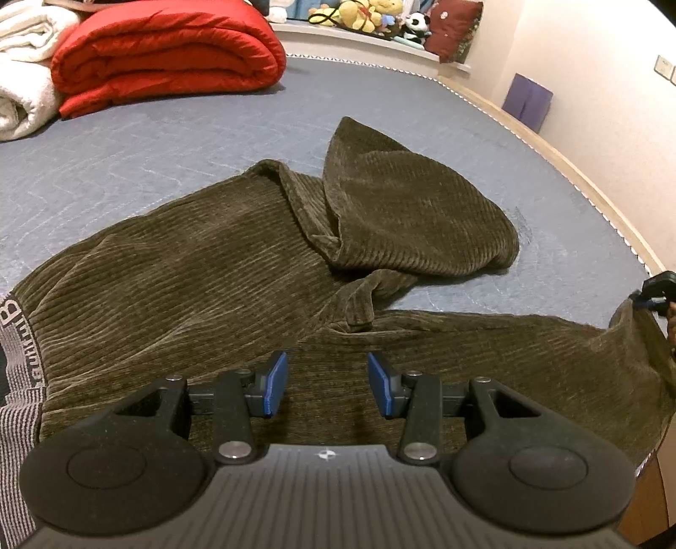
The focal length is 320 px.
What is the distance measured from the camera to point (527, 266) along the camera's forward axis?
39.8 cm

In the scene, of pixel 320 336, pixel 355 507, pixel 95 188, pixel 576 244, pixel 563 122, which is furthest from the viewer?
pixel 563 122

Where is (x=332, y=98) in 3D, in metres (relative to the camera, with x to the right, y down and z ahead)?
(0.003, -0.483, 0.719)

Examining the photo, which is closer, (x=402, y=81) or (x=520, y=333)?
(x=520, y=333)

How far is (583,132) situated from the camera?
3.136 ft

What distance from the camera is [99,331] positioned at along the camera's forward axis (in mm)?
206

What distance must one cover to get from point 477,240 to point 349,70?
103.3cm

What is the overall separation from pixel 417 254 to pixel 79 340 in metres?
0.320

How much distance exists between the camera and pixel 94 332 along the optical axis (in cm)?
20.4

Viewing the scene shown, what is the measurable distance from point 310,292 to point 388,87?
38.58 inches

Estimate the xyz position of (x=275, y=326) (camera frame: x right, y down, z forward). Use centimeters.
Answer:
(-4.3, 3.3, 24.2)

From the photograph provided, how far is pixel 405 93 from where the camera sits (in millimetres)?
928

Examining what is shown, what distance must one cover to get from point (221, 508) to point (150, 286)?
0.805 feet

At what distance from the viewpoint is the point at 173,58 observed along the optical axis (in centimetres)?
51.6

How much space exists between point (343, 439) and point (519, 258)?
1.213ft

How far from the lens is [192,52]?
520mm

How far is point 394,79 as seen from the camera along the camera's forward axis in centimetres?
106.4

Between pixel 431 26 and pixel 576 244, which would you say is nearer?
pixel 576 244

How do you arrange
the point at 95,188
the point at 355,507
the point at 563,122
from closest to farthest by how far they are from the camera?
the point at 355,507 → the point at 95,188 → the point at 563,122

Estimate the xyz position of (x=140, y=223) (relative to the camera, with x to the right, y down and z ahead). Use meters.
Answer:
(-0.208, -0.067, 0.295)

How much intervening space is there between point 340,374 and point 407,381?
0.434 feet

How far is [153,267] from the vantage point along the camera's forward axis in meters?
0.261

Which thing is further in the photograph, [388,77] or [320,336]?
[388,77]
